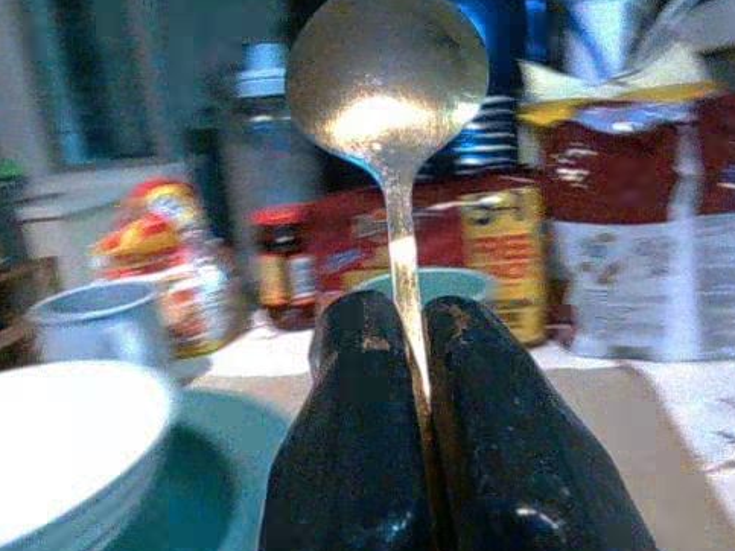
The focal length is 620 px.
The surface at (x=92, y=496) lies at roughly 0.202 m from the camera.
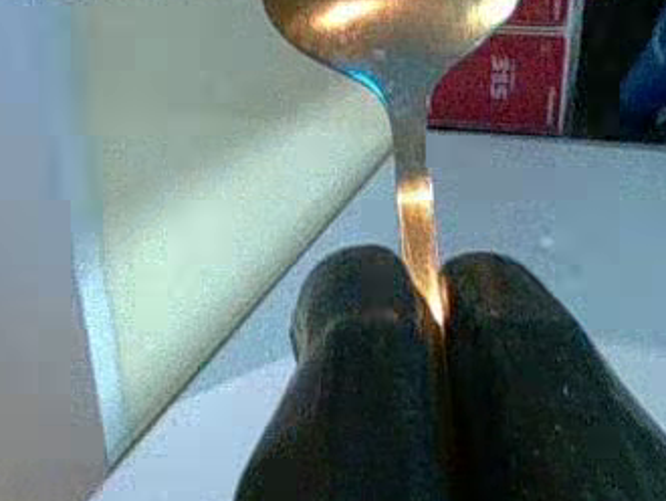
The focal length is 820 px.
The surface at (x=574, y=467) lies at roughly 0.061 m from the camera.
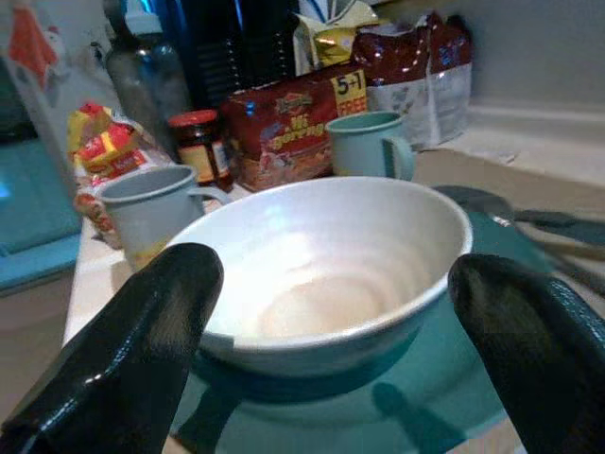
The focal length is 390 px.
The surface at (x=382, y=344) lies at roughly 0.144 m from the camera.
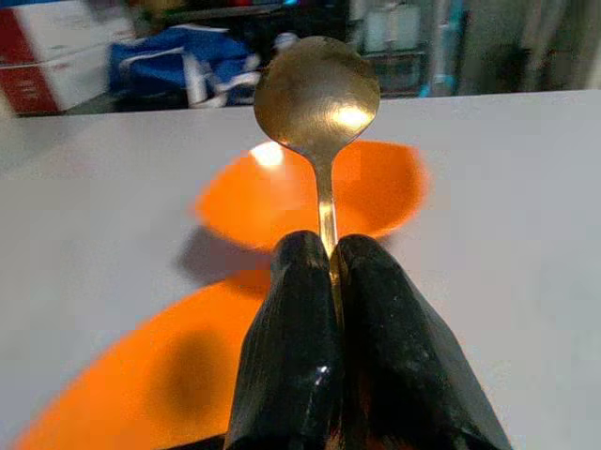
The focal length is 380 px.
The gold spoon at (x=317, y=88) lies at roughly 0.122 m from the camera.
